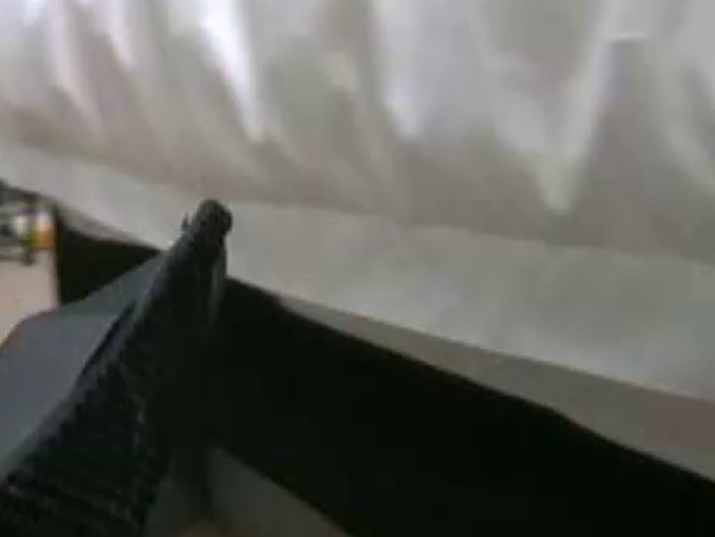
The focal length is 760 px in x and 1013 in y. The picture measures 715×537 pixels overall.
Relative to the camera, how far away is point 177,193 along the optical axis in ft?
1.651

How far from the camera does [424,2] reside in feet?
1.112

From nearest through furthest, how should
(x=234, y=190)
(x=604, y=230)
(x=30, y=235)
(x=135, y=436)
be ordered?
1. (x=135, y=436)
2. (x=604, y=230)
3. (x=234, y=190)
4. (x=30, y=235)

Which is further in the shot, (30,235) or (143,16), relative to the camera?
(30,235)

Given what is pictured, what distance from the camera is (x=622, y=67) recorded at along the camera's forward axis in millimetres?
262

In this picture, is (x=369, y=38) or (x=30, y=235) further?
(x=30, y=235)

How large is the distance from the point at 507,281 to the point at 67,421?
25.5 centimetres

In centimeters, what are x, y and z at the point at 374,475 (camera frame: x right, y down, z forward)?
(1.3, 10.2, 49.9)

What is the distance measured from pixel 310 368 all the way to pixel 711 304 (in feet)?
1.062

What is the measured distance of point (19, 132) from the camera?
62.7 centimetres

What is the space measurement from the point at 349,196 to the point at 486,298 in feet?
0.294

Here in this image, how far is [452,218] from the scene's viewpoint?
13.44 inches

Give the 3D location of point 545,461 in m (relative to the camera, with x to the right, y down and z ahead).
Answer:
(0.098, 0.076, 0.383)

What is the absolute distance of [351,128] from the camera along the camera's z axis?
14.79 inches

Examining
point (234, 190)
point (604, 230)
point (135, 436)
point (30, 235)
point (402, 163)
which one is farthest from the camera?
point (30, 235)

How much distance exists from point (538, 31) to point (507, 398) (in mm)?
160

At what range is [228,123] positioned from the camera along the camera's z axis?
0.441m

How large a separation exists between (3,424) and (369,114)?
11.32 inches

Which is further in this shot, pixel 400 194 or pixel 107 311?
pixel 400 194

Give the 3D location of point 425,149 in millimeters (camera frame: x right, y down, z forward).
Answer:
(32, -40, 341)

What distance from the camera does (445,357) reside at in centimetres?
39.9

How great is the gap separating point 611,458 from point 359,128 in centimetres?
17.2

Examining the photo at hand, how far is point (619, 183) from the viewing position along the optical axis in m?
0.267
